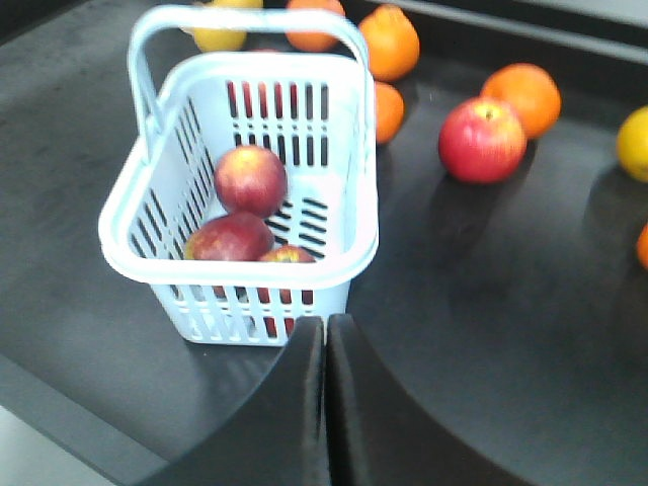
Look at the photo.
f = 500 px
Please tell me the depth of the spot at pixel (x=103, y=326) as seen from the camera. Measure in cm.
47.7cm.
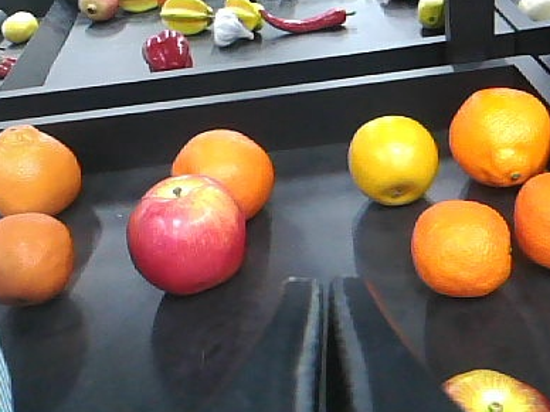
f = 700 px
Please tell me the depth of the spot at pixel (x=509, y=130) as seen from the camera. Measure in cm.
61.7cm.
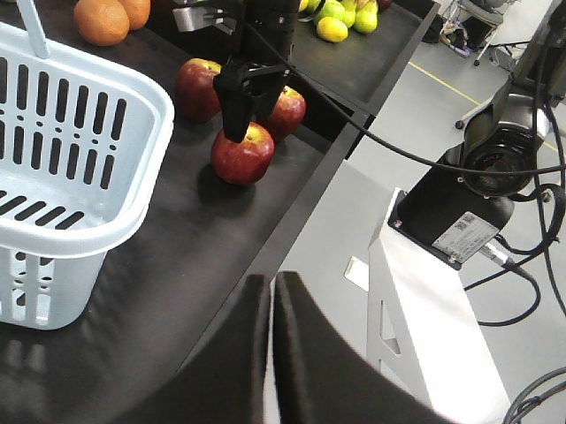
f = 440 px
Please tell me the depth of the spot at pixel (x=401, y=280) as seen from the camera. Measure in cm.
43.5cm.
